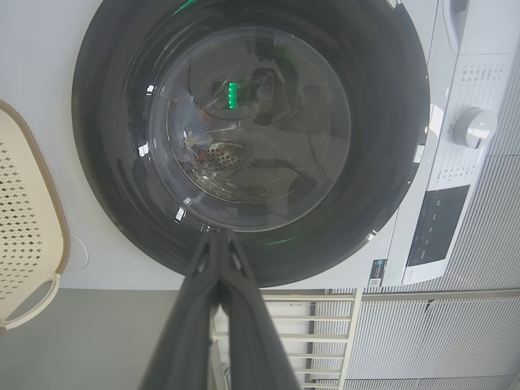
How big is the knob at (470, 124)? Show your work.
Real size ≈ 5.2 cm
Opposite edges: (460, 115), (486, 138)
Size in pixels = √((486 - 460)² + (138 - 115)²) = 35 px
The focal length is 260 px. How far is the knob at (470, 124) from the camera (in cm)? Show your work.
Depth = focal length × real size / size in pixels = 260 × 5.2 / 35 = 38.6 cm
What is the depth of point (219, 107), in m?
0.401
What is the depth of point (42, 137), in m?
0.428
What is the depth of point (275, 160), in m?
0.422
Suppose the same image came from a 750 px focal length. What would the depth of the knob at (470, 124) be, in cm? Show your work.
Depth = focal length × real size / size in pixels = 750 × 5.2 / 35 = 111.4 cm
